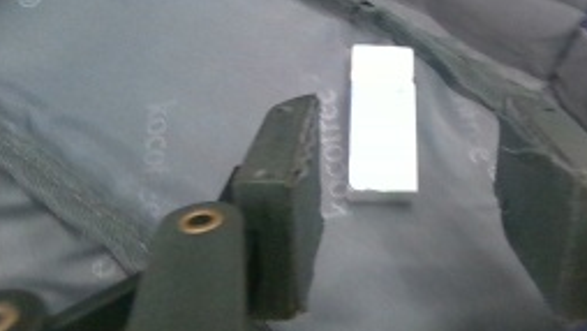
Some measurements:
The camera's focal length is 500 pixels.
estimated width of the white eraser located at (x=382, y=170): 1.7cm
